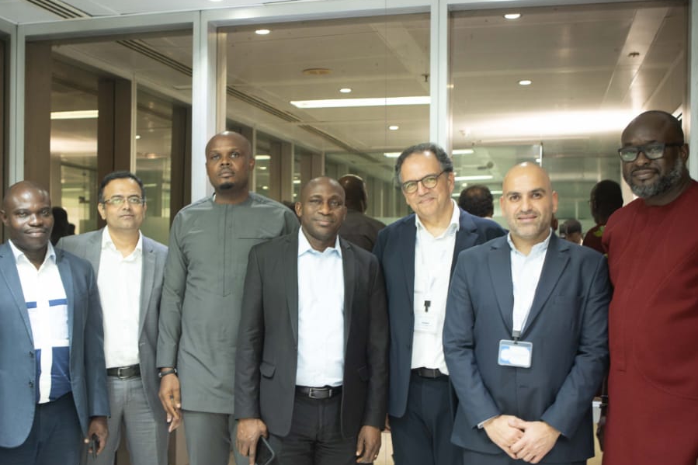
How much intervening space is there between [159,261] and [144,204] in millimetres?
270

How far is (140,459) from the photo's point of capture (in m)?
3.41

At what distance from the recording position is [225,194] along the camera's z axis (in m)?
3.33

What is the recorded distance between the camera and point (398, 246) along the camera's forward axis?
10.1 ft

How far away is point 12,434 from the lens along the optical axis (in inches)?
114

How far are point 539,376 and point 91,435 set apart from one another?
74.0 inches

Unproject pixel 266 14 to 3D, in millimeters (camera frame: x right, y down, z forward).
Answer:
(-462, -1219, 4422)

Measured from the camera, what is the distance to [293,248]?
299 centimetres

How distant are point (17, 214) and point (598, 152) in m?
2.81

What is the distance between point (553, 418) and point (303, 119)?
2.47 meters

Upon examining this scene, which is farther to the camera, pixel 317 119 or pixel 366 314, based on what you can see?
pixel 317 119

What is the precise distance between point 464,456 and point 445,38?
2.35 metres

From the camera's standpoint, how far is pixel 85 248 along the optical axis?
3445mm

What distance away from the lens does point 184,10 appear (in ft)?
14.8

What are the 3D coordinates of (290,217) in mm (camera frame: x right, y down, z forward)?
(-251, -63, 3375)

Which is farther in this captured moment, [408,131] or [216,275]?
[408,131]

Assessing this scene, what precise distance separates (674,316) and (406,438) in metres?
1.06

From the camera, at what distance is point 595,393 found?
104 inches

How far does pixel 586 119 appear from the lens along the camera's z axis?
4124 millimetres

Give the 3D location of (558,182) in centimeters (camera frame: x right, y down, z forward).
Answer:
(108, -25, 411)

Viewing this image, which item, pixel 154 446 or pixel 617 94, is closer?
pixel 154 446
